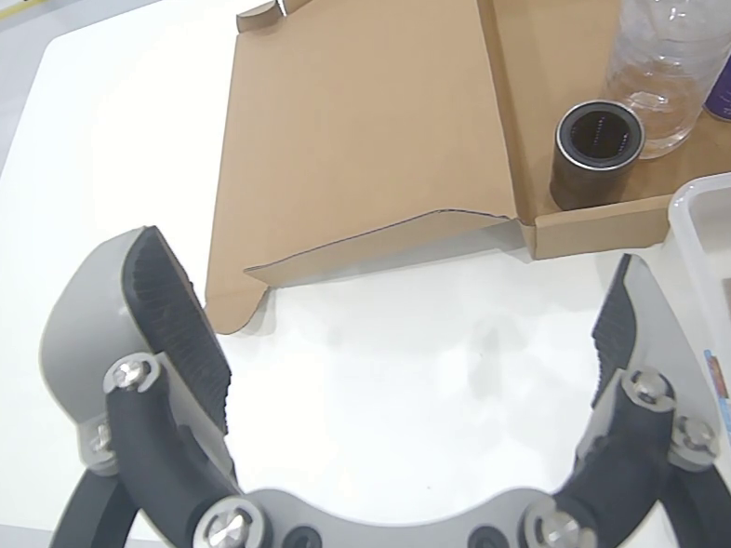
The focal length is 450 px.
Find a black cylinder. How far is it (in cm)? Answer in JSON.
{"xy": [600, 137], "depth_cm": 28.4}
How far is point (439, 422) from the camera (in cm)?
30.0
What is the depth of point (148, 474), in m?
0.070
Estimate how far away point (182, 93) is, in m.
0.494
